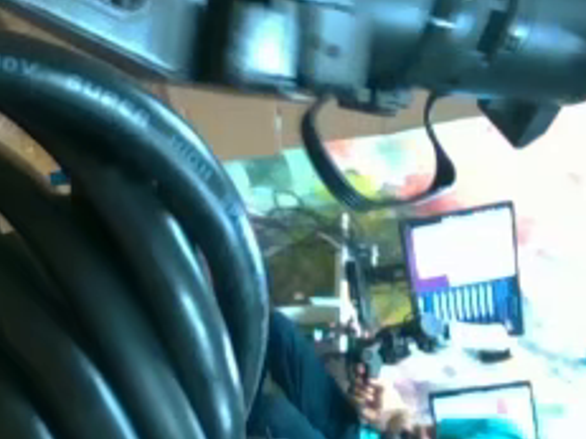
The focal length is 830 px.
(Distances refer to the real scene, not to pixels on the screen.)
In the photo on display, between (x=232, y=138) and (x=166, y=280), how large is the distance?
33.60 inches

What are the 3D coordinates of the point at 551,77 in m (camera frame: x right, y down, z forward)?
(0.070, -0.040, 0.242)

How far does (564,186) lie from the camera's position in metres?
2.50

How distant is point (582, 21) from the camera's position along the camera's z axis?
234 mm

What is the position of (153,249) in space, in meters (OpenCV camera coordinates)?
(-0.013, 0.003, 0.073)

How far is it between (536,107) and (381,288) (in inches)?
95.93

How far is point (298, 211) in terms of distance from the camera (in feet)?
8.69

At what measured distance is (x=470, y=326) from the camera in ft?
8.78

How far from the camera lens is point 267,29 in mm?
175

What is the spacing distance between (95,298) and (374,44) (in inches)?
6.14

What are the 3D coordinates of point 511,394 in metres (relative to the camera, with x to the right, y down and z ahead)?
(0.655, 0.538, 2.711)

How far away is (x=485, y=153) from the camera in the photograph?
247.6cm

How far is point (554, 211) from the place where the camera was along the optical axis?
8.322 feet

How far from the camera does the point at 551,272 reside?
8.575 feet

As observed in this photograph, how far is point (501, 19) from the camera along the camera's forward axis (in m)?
0.23
